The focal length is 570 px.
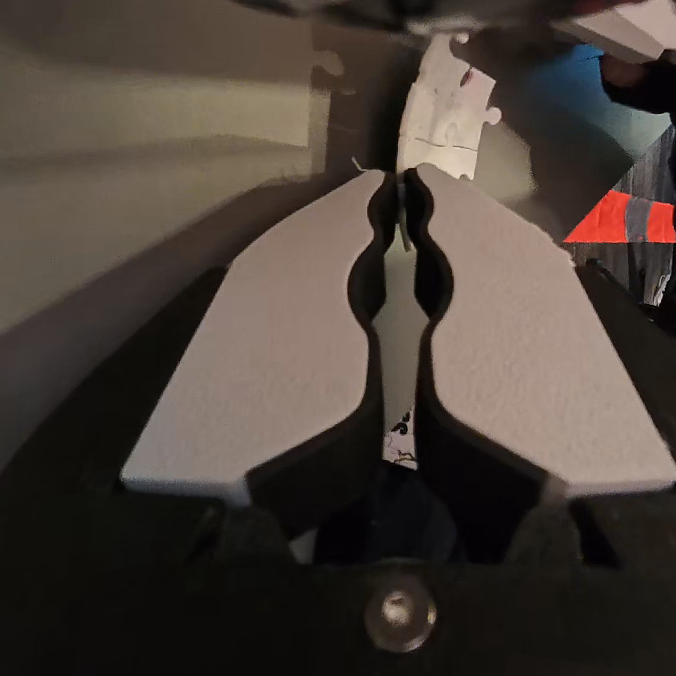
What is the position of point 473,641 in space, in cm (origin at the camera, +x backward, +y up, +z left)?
(-5.3, -2.4, -1.2)

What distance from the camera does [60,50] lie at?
0.085 m

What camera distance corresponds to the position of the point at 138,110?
96 millimetres

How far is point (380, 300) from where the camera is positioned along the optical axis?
0.352ft

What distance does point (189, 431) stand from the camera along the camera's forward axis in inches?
2.95

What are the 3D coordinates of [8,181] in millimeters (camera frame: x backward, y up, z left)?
(-86, 24, 48)

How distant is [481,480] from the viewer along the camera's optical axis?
0.234 ft

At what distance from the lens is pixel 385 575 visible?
5.7 cm

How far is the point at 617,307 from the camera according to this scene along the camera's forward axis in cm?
8.2

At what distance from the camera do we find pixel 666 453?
66 mm

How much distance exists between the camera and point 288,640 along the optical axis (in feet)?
0.179

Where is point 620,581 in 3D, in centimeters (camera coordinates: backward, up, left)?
(-5.4, -2.1, -2.6)
